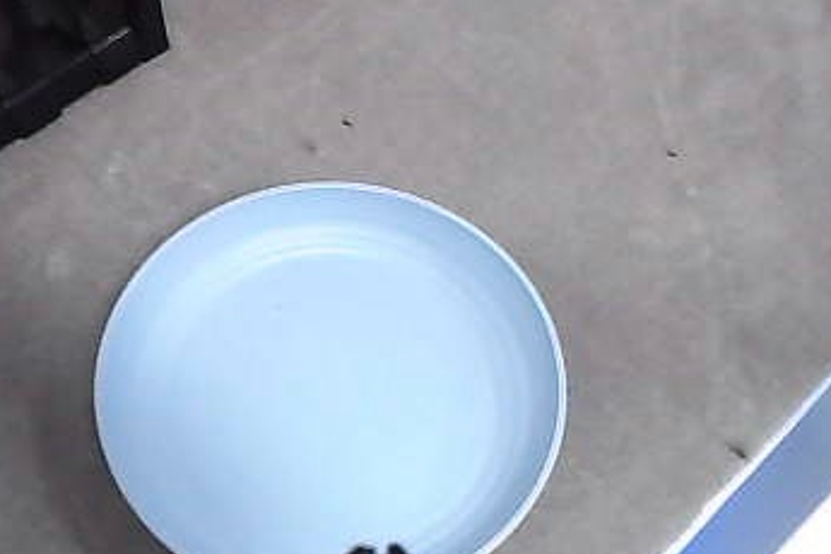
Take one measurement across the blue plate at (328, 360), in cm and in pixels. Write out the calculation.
True size ~ 19.8 cm
Opposite edges: (97, 422), (559, 353)
Size in pixels = sqrt((559 - 97)**2 + (422 - 353)**2) = 467 px
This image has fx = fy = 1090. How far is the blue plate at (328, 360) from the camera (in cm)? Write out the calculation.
Depth = focal length * true size / size in pixels = 1090 * 19.8 / 467 = 46.2 cm
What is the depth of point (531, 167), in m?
0.546
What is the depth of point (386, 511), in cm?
45.4
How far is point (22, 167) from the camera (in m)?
0.534
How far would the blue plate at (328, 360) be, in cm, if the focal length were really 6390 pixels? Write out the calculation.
Depth = focal length * true size / size in pixels = 6390 * 19.8 / 467 = 270.9 cm
